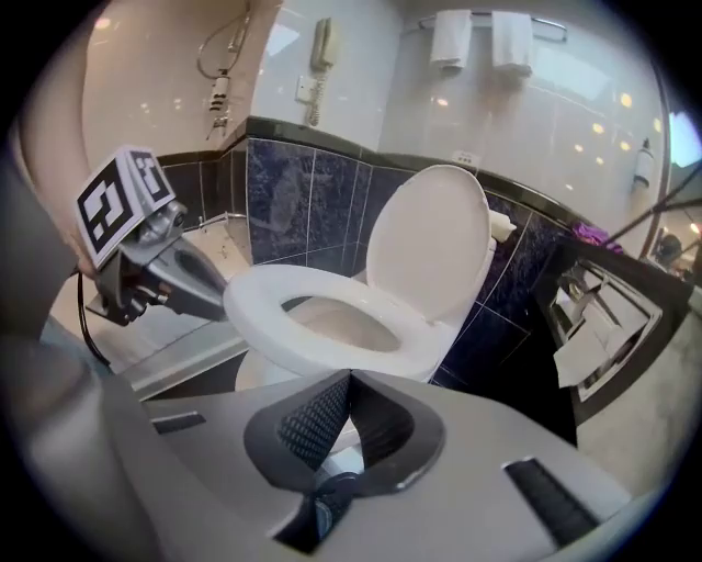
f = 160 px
Q1. Of the spot at (337,157) and the spot at (296,167), which lies nearer to the camera?
A1. spot at (296,167)

Q2. Of the spot at (219,418) and the spot at (376,143), which lies nearer to the camera?
A2. spot at (219,418)

Q3. Of the spot at (305,221) and the spot at (416,270), which lies nearer to the camera?
A3. spot at (416,270)

Q4. Camera-to-spot at (221,193) range? Use inches. Number only.
A4. 26.4

